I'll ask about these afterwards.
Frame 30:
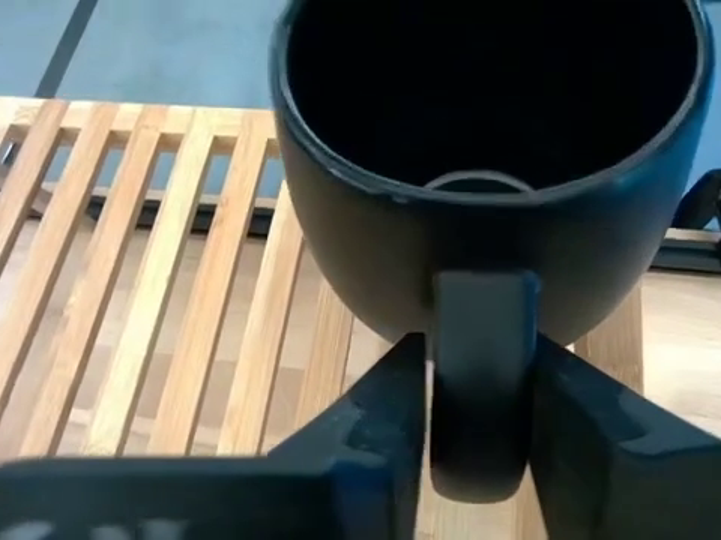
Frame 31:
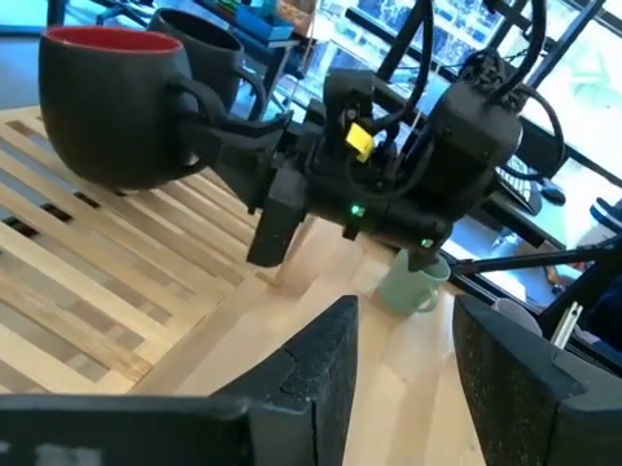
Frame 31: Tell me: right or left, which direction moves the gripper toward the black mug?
Left.
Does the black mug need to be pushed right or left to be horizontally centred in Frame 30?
Left.
